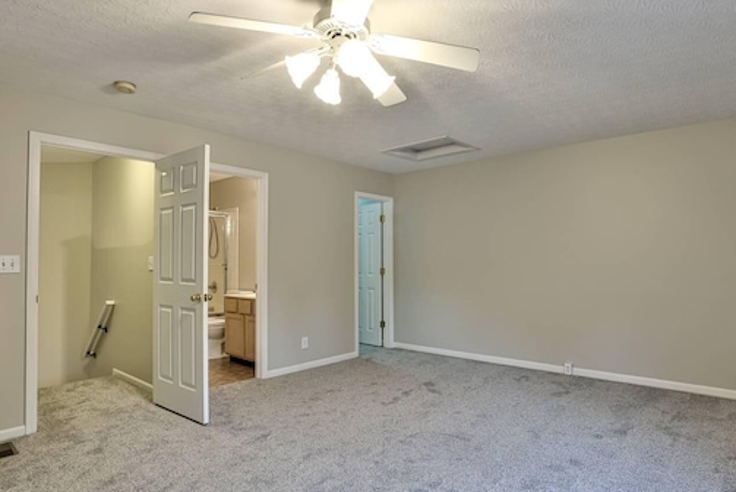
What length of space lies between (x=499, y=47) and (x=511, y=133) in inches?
65.2

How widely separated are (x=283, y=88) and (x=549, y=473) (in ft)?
9.24

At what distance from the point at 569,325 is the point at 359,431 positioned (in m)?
2.45

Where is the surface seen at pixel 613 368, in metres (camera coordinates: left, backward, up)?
(-2.28, -3.90, -1.13)

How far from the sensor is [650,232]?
3.73m

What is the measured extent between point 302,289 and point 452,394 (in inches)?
75.5

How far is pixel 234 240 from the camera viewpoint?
236 inches

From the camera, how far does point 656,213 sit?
370 centimetres

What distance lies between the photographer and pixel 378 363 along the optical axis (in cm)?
481

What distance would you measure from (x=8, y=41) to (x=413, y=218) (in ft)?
13.0

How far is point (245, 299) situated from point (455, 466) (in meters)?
3.33

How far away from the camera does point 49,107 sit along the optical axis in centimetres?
324

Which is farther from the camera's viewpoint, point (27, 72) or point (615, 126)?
point (615, 126)

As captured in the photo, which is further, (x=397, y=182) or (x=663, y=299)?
(x=397, y=182)

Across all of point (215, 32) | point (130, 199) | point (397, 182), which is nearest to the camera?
point (215, 32)

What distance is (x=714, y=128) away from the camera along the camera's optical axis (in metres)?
3.40

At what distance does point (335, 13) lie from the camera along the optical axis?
71.1 inches

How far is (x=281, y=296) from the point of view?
14.8ft

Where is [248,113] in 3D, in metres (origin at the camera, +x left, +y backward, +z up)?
(0.91, -3.55, 1.01)

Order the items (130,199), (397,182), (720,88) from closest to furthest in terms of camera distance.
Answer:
(720,88)
(130,199)
(397,182)

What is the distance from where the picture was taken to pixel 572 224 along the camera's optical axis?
4.21 meters

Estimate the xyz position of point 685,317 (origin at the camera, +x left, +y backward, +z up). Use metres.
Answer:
(-2.68, -3.51, -0.60)

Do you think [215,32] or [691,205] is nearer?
[215,32]
